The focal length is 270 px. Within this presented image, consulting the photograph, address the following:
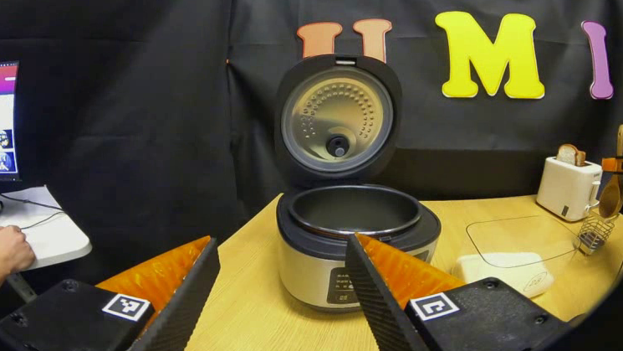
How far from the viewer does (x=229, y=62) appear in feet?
2.694

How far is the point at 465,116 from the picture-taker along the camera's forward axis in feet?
2.125

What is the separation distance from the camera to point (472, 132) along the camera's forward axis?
0.651 metres

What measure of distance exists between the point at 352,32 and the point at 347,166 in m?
0.543

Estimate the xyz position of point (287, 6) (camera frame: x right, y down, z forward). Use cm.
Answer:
(-7.5, -66.7, 75.1)

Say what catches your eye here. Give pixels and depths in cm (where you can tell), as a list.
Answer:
- rice cooker (303, 262): 29.1 cm
- clear-lidded rice container (512, 260)
- wire chopstick holder (594, 234)
- side desk (43, 235)
- toaster (566, 187)
- spoon (611, 198)

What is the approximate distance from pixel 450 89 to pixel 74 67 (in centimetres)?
109.8

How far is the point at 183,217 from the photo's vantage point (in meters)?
0.848

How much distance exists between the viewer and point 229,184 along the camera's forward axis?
0.935m

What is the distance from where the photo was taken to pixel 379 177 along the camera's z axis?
795mm

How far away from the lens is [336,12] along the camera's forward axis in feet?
2.316

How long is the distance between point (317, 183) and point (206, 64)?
2.170 feet

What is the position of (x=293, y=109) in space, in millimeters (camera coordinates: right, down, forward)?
(-28, -115, 396)

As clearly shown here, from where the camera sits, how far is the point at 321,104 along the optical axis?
407 mm

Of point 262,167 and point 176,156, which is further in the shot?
point 262,167

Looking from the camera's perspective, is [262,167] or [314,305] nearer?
[314,305]

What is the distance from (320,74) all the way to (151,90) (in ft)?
2.056

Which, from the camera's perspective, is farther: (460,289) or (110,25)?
(110,25)
